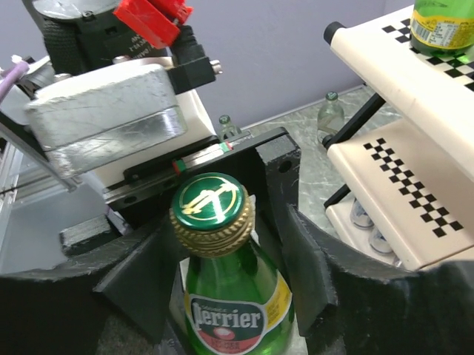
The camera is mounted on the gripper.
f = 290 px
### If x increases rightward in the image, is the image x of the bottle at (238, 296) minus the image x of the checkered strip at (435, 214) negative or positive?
negative

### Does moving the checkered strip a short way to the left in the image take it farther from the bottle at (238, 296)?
no

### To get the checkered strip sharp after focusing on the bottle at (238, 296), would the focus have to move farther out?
yes

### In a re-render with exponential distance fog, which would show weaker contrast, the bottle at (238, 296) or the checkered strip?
the checkered strip

